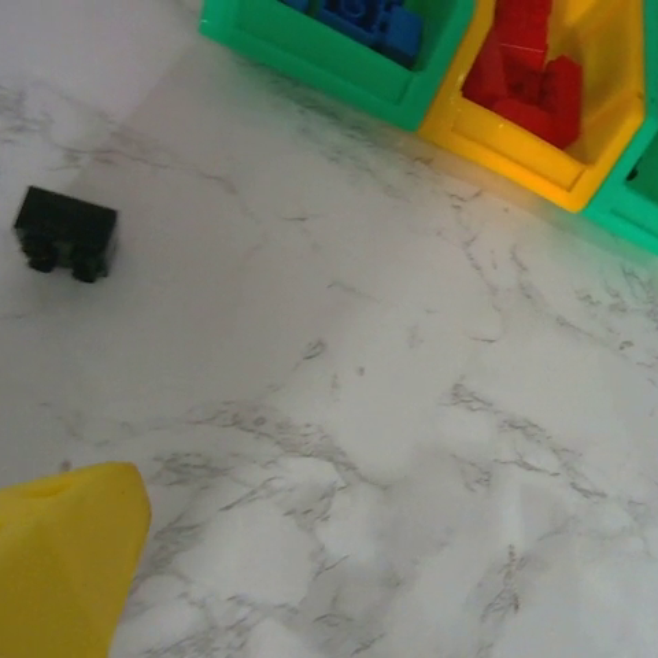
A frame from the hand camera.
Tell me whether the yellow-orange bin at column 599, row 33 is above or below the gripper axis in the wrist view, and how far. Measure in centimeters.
up 6.8

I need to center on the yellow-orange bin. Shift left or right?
right

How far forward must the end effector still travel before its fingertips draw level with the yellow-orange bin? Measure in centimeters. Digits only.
36.3

